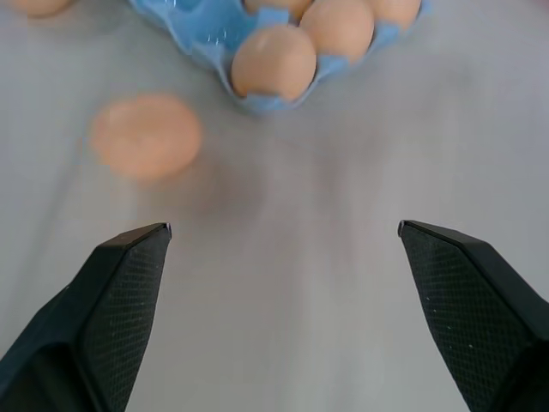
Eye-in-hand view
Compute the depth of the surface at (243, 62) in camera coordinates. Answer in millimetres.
161 mm.
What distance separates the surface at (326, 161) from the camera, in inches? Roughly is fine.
7 in.
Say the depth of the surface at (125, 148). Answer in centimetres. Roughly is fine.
14 cm.
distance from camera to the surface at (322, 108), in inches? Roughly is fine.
8 in.
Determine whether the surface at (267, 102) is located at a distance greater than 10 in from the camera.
No.
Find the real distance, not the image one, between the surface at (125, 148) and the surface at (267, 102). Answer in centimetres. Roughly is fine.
7 cm.
